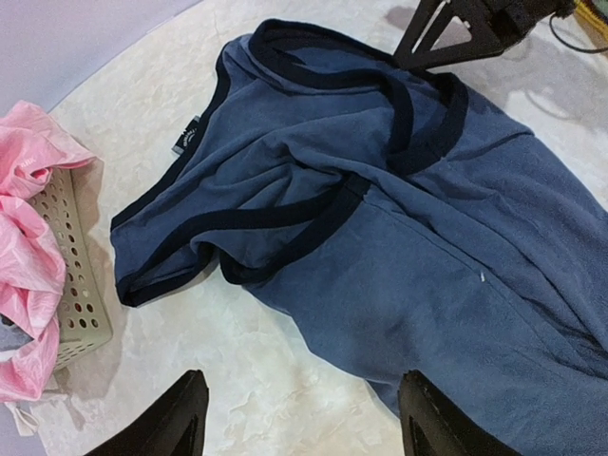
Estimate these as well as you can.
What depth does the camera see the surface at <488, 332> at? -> Approx. 193 mm
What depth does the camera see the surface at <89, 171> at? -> Approx. 308 mm
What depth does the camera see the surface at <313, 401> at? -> Approx. 215 mm
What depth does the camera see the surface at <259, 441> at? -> Approx. 214 mm
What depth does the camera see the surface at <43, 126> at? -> Approx. 248 mm
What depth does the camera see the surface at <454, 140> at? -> Approx. 203 mm
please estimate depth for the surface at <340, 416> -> Approx. 209 mm
